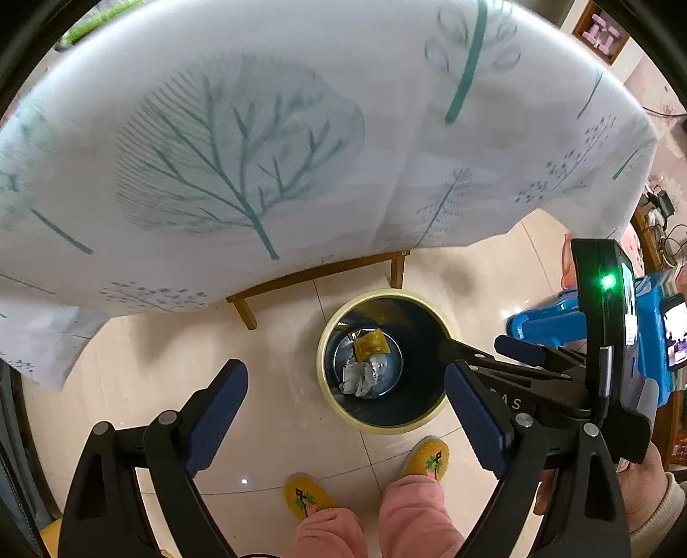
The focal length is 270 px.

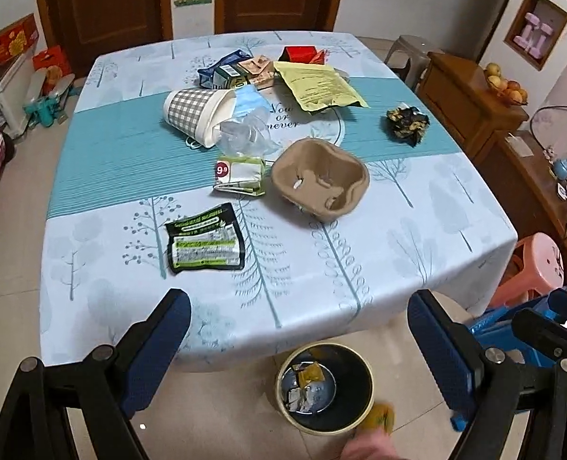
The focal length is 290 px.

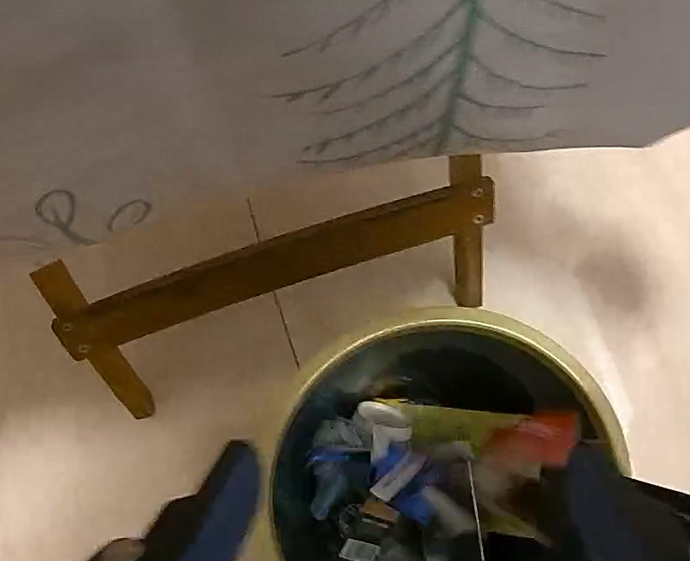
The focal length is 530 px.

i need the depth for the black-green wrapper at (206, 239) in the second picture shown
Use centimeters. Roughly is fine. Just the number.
30
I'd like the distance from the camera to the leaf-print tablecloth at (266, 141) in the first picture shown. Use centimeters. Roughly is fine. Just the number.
8
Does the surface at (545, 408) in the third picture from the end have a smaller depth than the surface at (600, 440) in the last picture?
yes
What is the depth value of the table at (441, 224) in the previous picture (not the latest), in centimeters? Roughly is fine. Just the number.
36
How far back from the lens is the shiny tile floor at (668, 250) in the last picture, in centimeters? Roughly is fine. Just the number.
60
